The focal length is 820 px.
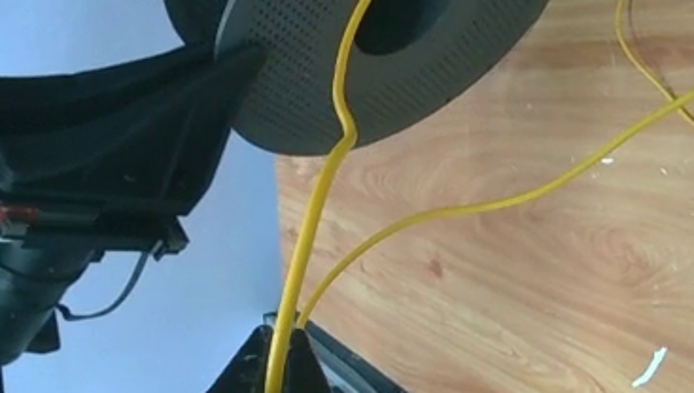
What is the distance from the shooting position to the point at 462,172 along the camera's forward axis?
1.818 feet

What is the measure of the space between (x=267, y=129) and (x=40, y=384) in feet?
2.028

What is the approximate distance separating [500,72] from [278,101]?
0.166 m

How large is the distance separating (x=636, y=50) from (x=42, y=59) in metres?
0.644

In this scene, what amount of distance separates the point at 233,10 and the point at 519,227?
239mm

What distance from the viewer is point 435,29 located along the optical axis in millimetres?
414

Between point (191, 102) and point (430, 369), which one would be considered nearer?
point (191, 102)

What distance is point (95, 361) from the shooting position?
35.89 inches

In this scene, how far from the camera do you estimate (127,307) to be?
921 mm

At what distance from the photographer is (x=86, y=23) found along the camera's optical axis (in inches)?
33.75

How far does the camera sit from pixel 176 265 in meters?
0.940

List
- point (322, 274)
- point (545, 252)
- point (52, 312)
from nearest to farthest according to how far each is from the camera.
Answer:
point (52, 312) → point (545, 252) → point (322, 274)

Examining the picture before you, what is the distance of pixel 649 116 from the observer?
395 millimetres

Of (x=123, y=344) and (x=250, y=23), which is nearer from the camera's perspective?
(x=250, y=23)

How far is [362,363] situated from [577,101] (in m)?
0.378

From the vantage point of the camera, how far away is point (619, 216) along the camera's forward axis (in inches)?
16.50

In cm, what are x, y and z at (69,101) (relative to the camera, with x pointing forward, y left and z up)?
(33.5, 11.6, 4.0)

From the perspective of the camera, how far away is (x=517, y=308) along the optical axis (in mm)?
511

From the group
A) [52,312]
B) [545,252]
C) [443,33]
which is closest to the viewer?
[52,312]

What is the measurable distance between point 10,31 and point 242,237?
34.1 cm

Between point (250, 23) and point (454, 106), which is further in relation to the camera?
point (454, 106)

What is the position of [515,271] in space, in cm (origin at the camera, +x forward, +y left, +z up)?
(50.7, -10.4, -4.7)

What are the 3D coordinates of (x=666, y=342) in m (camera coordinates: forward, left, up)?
(0.398, -0.155, -0.072)
